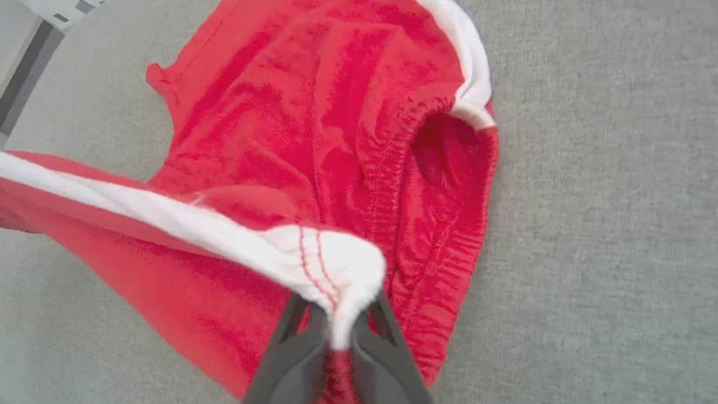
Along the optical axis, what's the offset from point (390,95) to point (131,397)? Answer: Approx. 0.049 meters.
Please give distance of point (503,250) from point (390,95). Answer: Approx. 0.089 meters.
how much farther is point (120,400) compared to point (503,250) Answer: Approx. 0.083 meters.
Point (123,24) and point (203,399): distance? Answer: Approx. 0.440 meters.
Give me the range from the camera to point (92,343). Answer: Approx. 0.294 meters.
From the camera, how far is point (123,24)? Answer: Approx. 0.483 meters.
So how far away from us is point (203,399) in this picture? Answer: Approx. 0.232 meters.
